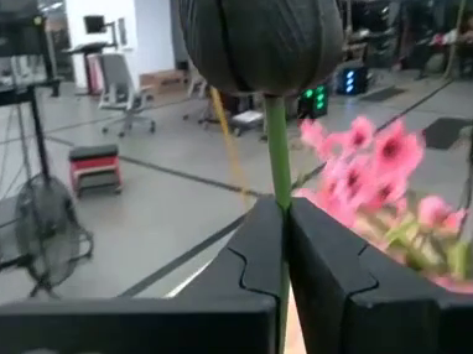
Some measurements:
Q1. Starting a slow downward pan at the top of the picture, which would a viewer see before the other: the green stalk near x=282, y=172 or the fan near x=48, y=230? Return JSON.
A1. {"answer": "the green stalk"}

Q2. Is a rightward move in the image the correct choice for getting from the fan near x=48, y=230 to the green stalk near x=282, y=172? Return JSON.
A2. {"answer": "yes"}

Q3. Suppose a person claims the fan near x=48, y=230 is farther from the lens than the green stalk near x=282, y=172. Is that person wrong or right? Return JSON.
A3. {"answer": "right"}

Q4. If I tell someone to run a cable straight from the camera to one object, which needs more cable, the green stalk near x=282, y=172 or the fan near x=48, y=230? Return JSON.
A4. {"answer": "the fan"}

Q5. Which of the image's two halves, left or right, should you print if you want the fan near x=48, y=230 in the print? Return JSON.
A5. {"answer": "left"}

